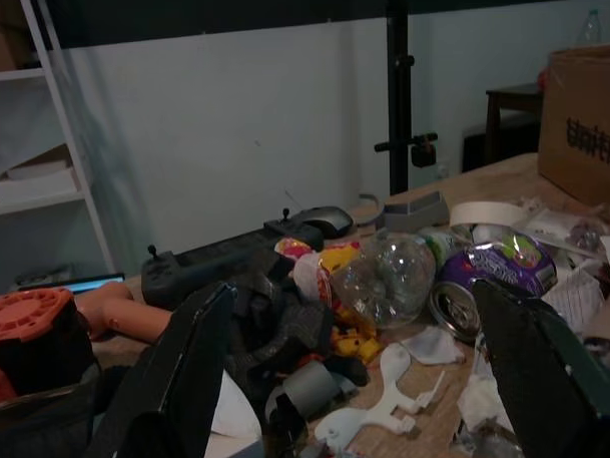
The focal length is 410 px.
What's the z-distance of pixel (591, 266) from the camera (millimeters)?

288

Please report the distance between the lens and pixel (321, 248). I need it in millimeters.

451

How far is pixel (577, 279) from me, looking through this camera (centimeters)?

28.3

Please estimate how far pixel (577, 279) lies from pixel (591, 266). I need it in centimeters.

1.7

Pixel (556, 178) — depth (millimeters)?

576

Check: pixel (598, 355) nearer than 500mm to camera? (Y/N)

Y

